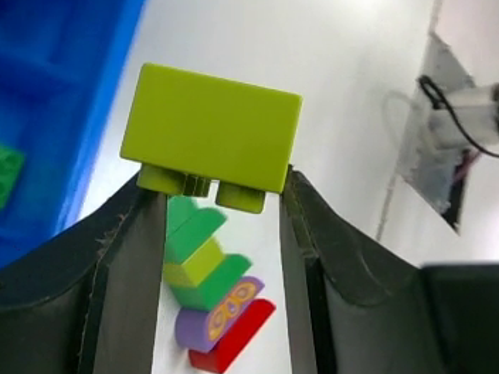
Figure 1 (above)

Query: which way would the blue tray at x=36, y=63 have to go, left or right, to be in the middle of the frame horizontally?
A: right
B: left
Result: A: right
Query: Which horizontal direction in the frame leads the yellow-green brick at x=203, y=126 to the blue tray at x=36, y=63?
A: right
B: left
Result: B: left
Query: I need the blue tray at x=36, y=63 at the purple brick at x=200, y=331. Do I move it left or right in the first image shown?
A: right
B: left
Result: A: right
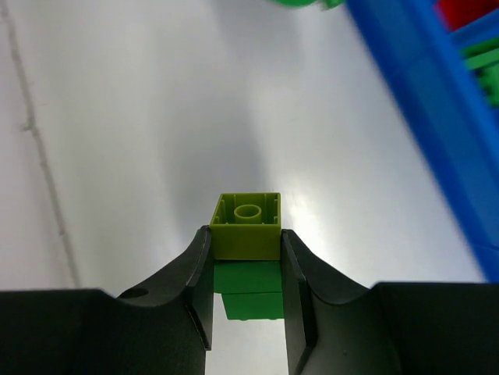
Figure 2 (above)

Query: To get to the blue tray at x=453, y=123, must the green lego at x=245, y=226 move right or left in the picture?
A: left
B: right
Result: B: right
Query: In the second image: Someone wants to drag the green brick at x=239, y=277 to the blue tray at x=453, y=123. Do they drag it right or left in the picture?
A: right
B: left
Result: A: right
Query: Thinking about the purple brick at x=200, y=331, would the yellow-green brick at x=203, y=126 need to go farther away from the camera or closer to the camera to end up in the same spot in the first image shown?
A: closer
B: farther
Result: B: farther
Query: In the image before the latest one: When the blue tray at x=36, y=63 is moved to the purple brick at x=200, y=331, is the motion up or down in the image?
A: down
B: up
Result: A: down
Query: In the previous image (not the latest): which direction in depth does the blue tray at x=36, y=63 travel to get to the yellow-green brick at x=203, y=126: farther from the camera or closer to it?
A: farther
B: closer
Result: B: closer
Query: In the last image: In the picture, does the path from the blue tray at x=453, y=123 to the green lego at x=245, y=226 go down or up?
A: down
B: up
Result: A: down
